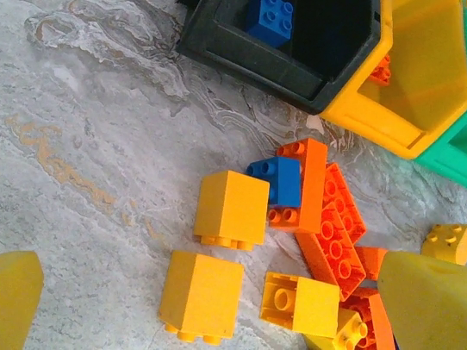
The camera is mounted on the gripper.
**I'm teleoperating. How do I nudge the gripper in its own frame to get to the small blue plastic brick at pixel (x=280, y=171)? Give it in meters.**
right: 0.046 meters, down: 0.039 meters, forward: 0.122 meters

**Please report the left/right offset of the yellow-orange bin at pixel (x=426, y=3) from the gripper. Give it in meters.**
right: 0.212 meters

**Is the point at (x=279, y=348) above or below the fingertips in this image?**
below

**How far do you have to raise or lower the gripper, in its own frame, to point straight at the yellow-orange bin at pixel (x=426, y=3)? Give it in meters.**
up: 0.055 meters

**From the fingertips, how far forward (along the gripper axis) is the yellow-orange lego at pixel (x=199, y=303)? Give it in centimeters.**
roughly 5.3 centimeters

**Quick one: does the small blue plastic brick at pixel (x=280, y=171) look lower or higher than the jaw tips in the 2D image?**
higher

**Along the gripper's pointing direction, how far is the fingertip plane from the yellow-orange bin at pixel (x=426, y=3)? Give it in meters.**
roughly 0.289 meters

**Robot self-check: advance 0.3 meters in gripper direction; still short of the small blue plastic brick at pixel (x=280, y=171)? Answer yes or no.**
no

